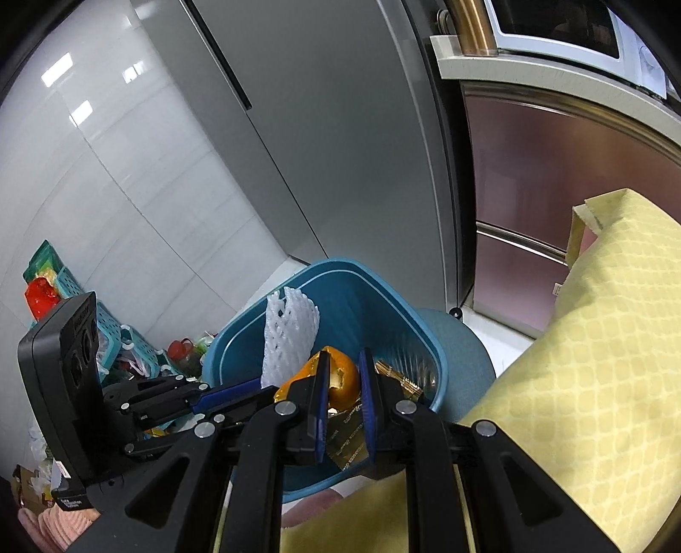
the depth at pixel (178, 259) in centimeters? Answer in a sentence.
The camera is 98.2 centimetres from pixel (178, 259).
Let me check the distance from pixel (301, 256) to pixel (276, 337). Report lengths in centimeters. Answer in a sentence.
I'd say 107.9 centimetres.
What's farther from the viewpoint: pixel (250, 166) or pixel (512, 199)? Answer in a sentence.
I think pixel (250, 166).
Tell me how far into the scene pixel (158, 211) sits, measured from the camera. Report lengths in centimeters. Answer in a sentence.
Pixel (158, 211) sits about 83.7 centimetres away.
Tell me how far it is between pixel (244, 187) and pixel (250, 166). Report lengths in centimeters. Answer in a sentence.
They're about 20.4 centimetres apart.
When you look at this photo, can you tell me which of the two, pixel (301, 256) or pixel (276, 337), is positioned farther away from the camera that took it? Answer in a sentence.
Pixel (301, 256), it's more distant.
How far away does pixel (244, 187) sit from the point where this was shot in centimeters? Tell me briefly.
101.8 centimetres or so.
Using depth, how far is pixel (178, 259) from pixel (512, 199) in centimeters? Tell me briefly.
About 120.7 centimetres apart.
